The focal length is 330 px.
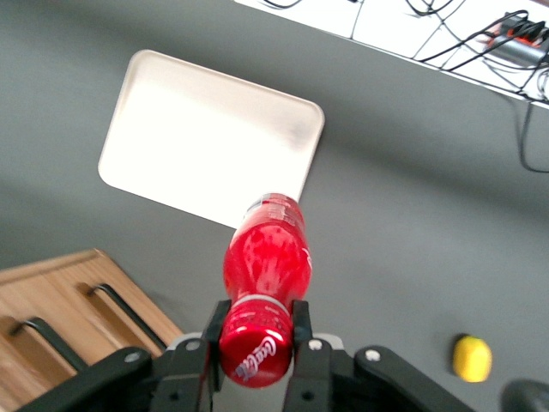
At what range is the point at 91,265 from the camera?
58.0 centimetres

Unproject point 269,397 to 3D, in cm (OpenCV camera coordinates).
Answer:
(-1.7, 37.3, 63.9)

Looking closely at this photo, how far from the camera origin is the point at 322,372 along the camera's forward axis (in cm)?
9.2

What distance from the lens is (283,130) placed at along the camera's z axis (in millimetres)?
616

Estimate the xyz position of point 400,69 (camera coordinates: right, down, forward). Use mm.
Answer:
(223, -252, 603)

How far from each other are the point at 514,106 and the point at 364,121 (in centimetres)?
27.4

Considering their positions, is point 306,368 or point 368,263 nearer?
point 306,368

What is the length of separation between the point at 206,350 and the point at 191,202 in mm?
542

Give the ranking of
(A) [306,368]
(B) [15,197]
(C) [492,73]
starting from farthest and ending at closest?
(B) [15,197], (C) [492,73], (A) [306,368]

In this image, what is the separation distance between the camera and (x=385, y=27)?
0.602 m

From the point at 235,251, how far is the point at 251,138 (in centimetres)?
47.5

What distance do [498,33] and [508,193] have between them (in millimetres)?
291

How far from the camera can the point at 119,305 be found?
0.541 m

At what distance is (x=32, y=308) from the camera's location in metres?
0.419

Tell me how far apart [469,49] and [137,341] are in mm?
762

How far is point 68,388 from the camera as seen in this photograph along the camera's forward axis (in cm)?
8.9

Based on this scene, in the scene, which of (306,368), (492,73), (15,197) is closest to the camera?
(306,368)

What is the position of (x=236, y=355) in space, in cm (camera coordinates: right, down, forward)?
(-1.4, 5.1, 11.1)

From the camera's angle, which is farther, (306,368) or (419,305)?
(419,305)

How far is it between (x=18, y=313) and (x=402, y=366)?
1.552ft

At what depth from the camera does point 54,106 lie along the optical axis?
24.89 inches

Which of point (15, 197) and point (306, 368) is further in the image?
point (15, 197)

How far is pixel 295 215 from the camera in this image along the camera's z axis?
0.213 meters
